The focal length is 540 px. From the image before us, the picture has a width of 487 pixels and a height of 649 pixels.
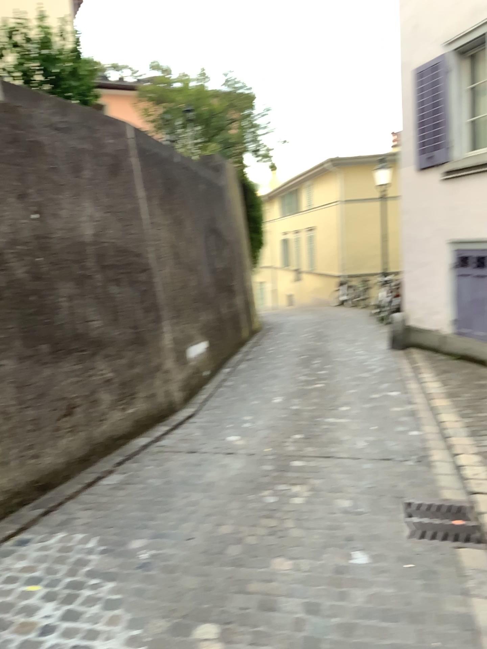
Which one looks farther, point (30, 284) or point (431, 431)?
point (431, 431)

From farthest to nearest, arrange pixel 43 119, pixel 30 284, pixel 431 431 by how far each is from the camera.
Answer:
pixel 431 431 > pixel 43 119 > pixel 30 284

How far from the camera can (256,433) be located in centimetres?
460

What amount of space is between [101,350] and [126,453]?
83cm

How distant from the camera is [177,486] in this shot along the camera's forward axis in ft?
11.7

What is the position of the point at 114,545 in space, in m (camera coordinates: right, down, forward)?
(-0.68, 1.16, 2.84)

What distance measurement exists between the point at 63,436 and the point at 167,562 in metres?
1.45

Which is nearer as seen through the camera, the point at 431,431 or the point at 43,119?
the point at 43,119

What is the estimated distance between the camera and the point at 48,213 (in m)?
3.82

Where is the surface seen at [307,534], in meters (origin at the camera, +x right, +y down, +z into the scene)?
(0.33, 1.12, 2.88)

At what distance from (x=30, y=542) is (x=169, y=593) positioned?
0.95 metres

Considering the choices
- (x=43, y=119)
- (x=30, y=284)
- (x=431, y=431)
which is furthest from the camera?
(x=431, y=431)

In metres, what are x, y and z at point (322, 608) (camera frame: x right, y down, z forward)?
(0.32, 1.19, 2.27)

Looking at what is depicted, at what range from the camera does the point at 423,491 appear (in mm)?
3359

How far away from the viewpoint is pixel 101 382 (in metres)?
4.23

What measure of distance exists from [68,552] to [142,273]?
2737mm

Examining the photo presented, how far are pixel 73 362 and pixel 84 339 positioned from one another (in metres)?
0.22

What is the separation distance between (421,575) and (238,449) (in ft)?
6.46

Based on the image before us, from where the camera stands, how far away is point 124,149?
4.90 meters

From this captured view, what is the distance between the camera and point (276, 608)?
2.28 metres

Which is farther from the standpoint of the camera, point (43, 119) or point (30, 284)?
point (43, 119)

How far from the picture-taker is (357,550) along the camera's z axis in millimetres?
2713

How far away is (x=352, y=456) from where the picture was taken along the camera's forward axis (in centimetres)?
399
